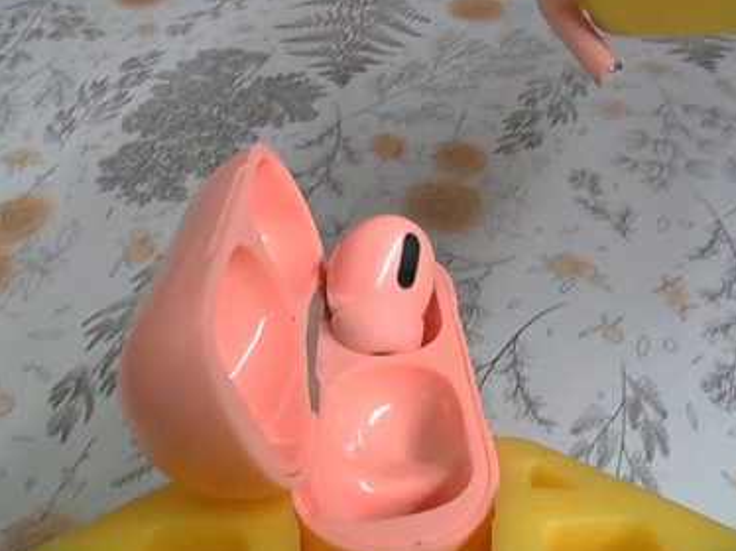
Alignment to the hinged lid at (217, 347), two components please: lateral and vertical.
0.016m left, then 0.031m up

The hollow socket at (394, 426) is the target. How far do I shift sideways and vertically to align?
0.000m left, then 0.010m up

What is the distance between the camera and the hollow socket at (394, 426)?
0.088m

